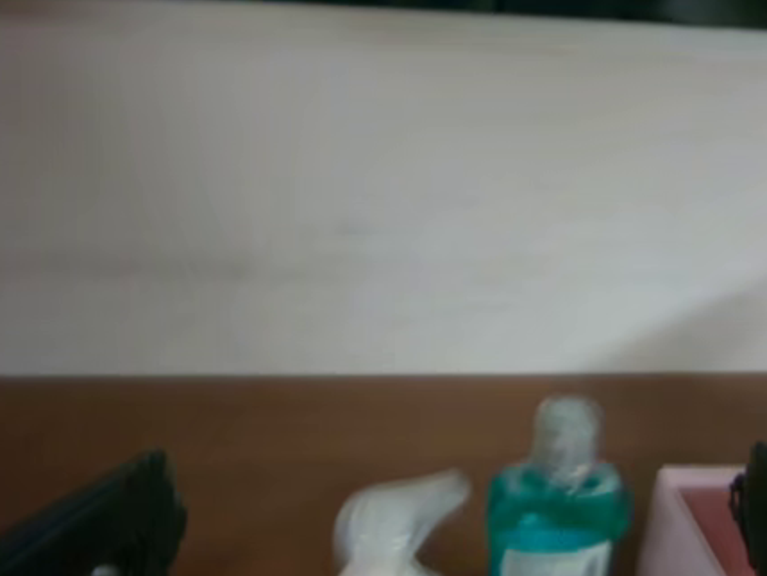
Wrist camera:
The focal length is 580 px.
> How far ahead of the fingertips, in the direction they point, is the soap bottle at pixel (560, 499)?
143 millimeters.
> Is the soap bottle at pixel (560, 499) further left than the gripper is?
Nope.
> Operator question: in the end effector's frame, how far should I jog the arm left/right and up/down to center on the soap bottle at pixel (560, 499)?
49 millimeters to the right / 161 millimeters down.
